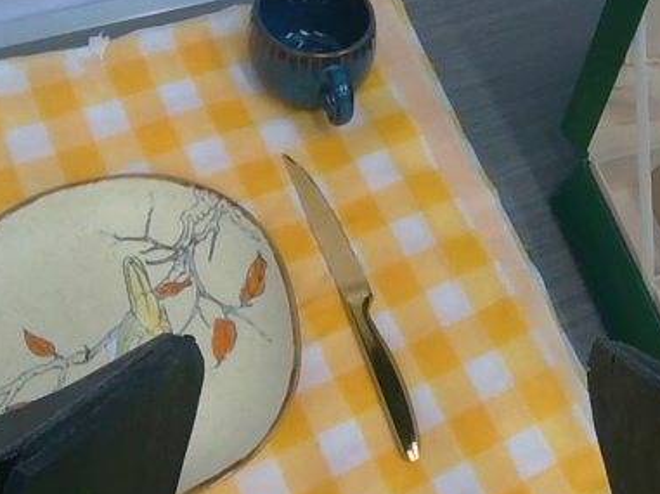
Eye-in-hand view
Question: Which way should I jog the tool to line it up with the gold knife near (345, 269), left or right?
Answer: With respect to the fingers, the gold knife near (345, 269) is located on the left.

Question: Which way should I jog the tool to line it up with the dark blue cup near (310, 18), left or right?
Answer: With respect to the fingers, the dark blue cup near (310, 18) is located on the left.

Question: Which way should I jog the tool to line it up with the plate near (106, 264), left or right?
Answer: With respect to the fingers, the plate near (106, 264) is located on the left.

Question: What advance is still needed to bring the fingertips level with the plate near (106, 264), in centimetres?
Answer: The plate near (106, 264) lies ahead of the gripper tips, along the gripper axis, by 17.8 centimetres.

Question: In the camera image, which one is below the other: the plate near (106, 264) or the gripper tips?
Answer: The gripper tips appear below the plate near (106, 264) in the camera image.

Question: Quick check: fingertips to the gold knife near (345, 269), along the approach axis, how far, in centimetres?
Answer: The forward distance from the fingertips along the tool axis to the gold knife near (345, 269) is 19.6 centimetres.

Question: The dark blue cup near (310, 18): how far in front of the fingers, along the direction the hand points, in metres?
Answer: The dark blue cup near (310, 18) lies ahead of the gripper tips, along the gripper axis, by 0.355 metres.

